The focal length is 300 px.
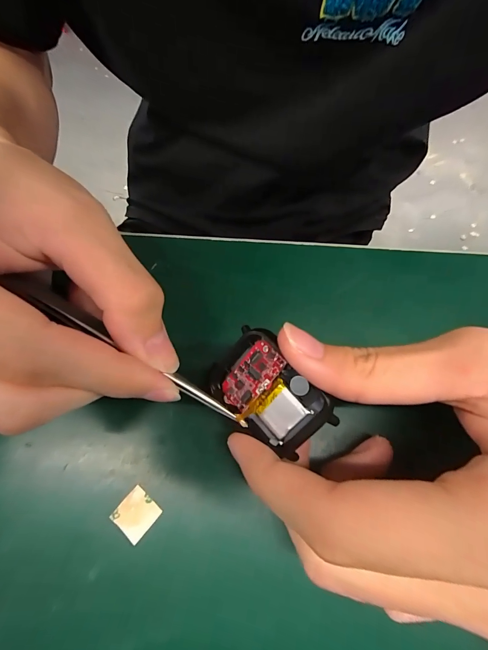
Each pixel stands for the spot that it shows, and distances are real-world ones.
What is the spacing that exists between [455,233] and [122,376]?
1.339m

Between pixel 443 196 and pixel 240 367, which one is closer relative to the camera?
pixel 240 367

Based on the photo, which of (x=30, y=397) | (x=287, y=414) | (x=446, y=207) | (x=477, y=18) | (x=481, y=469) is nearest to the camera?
(x=481, y=469)

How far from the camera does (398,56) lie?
204mm

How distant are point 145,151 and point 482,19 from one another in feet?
1.050

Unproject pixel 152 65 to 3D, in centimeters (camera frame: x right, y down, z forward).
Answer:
(-9.8, -27.8, 31.9)

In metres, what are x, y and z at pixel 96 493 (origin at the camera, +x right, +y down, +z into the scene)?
(-0.108, 0.124, 0.219)

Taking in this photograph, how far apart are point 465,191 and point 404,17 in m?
1.295

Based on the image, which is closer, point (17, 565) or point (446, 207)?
point (17, 565)

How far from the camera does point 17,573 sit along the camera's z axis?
6.66 inches

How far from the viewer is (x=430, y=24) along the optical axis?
18.0 centimetres

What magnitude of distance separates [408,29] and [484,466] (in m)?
0.261

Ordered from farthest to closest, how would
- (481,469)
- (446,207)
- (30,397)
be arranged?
1. (446,207)
2. (30,397)
3. (481,469)

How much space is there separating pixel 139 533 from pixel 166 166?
1.207 ft

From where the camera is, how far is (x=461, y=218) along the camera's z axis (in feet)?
3.651

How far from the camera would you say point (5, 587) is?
16.3 centimetres

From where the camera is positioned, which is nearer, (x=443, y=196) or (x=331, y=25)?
(x=331, y=25)

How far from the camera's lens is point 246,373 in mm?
120

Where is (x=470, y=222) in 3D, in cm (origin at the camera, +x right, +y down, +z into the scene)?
(83.5, -37.6, 109.8)

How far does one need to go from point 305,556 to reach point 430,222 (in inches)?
52.32

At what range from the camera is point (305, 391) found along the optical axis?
0.106 m

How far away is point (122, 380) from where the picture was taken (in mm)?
101

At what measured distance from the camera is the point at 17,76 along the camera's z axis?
22.9cm
